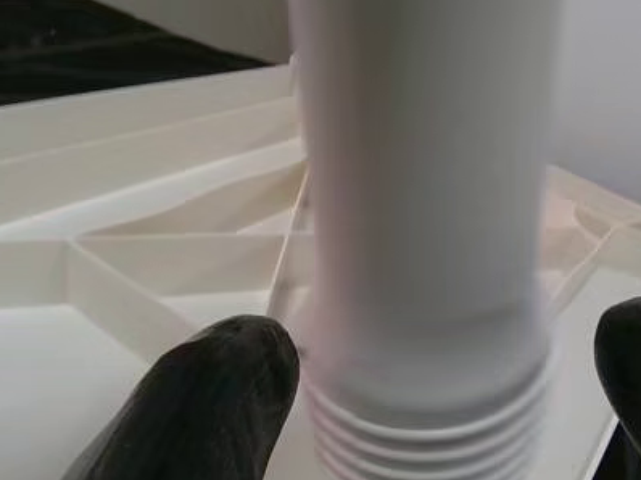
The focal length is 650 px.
From the camera's viewpoint, the farther of the spot at pixel 566,242 and the spot at pixel 398,94 is the spot at pixel 566,242.
From the camera's viewpoint, the farther of the spot at pixel 384,290 and the spot at pixel 206,401 is the spot at pixel 384,290.
The estimated depth of the spot at pixel 355,395 from the camera is 105 mm.
A straight line from the spot at pixel 566,242 to the spot at pixel 384,290 would be 352 mm long.
Measured from the camera, the spot at pixel 638,345 is 86 mm away.
The Euclidean distance from the spot at pixel 398,94 to the spot at pixel 638,345 measures 48 mm.
Measured from the camera, the spot at pixel 256,340 is 91 mm away.
